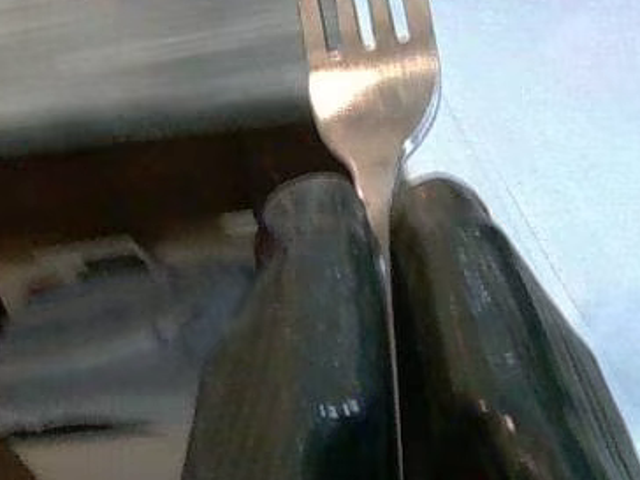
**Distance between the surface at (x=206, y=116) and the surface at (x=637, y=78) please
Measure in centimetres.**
22.1cm

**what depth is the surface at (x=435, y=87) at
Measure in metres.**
0.113m

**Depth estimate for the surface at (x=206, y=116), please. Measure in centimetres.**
35.4cm

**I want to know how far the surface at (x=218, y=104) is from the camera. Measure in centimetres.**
35.5cm

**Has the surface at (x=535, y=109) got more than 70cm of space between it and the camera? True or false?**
false

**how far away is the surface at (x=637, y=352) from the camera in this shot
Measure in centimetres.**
20.1cm

